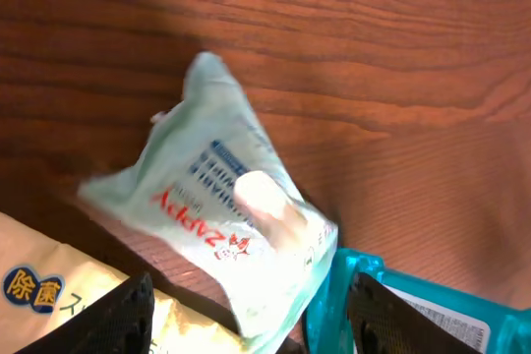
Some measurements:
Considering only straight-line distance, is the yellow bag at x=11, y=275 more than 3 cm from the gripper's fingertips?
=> yep
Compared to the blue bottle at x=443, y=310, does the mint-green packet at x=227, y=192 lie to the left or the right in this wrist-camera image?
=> left
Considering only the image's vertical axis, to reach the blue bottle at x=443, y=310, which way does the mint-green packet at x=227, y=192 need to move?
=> down
